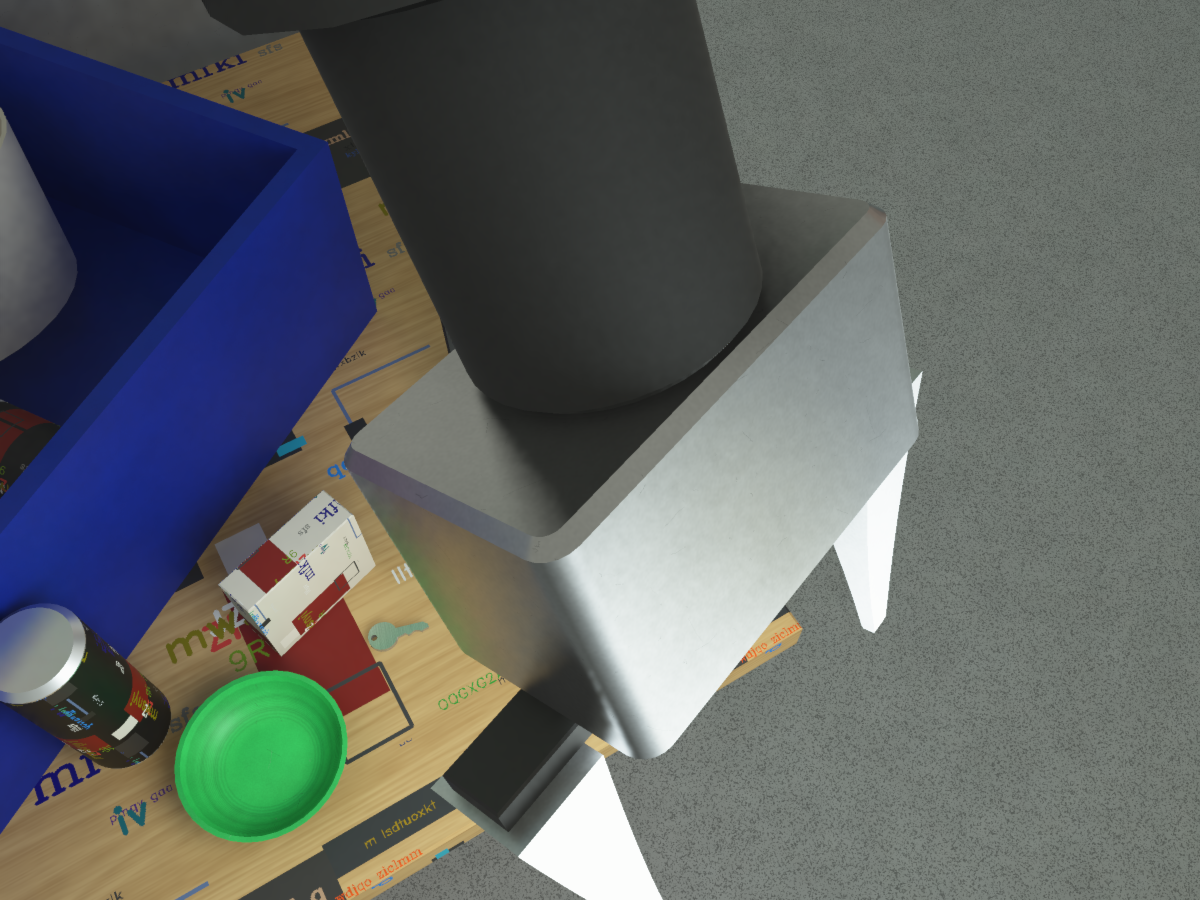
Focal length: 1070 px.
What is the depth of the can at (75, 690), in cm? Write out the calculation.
Real span: about 5.4 cm
Edges: (49, 732), (106, 642)
Span in the image = sqrt((106 - 49)^2 + (732 - 642)^2) = 107 px
Distance = focal length * real span / span in the image = 1070 * 5.4 / 107 = 54.0 cm
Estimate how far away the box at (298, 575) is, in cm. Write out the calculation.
Real span: about 8.4 cm
Edges: (247, 622), (356, 523)
Span in the image = sqrt((356 - 247)^2 + (622 - 523)^2) = 147 px
Distance = focal length * real span / span in the image = 1070 * 8.4 / 147 = 61.1 cm
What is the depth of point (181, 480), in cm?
65.9
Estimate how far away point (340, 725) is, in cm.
63.1
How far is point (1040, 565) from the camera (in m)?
1.40
